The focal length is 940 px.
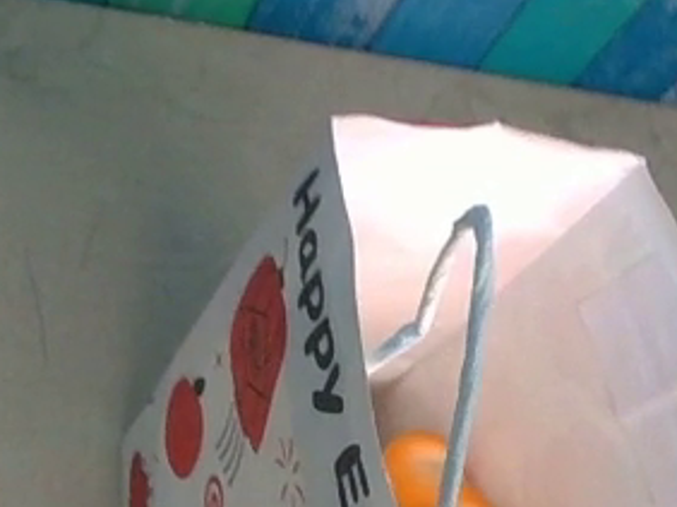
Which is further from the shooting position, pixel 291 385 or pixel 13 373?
pixel 13 373

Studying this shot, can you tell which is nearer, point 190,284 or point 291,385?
point 291,385

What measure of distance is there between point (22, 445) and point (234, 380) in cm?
17.1

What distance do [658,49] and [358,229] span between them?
53.6 cm

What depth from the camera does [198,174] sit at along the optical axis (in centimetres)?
54.8

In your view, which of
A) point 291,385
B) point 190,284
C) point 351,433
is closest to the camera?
point 351,433

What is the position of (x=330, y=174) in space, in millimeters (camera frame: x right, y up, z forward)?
(-2, 21, 243)

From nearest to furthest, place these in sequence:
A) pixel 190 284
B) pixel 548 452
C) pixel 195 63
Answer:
1. pixel 548 452
2. pixel 190 284
3. pixel 195 63

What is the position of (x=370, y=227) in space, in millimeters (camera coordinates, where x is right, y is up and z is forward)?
(10, 9, 294)

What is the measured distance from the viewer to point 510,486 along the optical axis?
13.73 inches

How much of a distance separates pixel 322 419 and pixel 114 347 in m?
0.26

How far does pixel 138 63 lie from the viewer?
56.9 cm

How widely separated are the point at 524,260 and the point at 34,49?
0.34 m

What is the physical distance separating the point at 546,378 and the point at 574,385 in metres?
0.01

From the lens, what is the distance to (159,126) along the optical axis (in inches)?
21.83

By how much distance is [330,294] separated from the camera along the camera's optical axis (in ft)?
0.78

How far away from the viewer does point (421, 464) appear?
1.194 feet

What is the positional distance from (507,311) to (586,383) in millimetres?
48

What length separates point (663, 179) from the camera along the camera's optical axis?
28.69 inches

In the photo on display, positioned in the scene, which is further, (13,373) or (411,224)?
(13,373)

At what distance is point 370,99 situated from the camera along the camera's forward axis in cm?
63.6

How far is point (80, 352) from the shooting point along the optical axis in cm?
47.1

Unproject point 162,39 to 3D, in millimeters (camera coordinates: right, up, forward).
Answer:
(-110, 134, 584)
